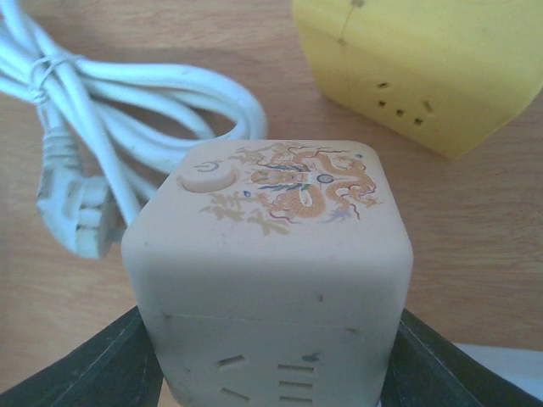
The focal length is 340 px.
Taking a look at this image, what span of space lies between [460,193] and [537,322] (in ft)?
0.16

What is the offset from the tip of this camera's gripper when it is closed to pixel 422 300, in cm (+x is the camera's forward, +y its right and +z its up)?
(2.5, 5.5, -0.2)

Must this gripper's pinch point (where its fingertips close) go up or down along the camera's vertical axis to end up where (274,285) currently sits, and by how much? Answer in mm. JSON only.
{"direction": "up", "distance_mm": 19}

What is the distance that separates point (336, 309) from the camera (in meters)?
0.06

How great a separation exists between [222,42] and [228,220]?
114mm

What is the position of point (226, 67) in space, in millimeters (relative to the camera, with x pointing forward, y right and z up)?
(149, -19, 60)

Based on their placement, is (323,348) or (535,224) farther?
(535,224)

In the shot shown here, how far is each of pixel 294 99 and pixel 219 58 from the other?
0.135 feet

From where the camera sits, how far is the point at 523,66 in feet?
0.21

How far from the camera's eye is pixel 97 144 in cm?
13.2

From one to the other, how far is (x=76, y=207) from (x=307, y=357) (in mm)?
107

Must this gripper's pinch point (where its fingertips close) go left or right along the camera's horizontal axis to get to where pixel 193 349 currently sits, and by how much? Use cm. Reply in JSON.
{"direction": "left", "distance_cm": 1.7}

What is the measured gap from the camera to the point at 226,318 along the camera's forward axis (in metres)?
0.07

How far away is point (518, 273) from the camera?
113 millimetres

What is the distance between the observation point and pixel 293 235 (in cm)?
6.1

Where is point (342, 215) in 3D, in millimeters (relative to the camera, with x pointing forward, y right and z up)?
(65, 14, -3)

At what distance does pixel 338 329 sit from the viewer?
0.206 ft

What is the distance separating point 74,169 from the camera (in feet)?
0.45

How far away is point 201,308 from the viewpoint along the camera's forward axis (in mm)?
64

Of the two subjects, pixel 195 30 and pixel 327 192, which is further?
pixel 195 30

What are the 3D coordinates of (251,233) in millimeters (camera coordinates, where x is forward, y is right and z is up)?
(62, -3, -6)

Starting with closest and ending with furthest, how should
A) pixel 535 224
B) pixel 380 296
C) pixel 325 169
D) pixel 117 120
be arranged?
pixel 380 296, pixel 325 169, pixel 535 224, pixel 117 120

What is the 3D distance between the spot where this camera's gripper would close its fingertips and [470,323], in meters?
0.07

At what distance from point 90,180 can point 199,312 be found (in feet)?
0.32

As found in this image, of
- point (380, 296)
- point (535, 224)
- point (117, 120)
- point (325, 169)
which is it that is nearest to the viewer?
point (380, 296)

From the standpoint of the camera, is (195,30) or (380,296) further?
(195,30)

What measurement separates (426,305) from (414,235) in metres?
0.03
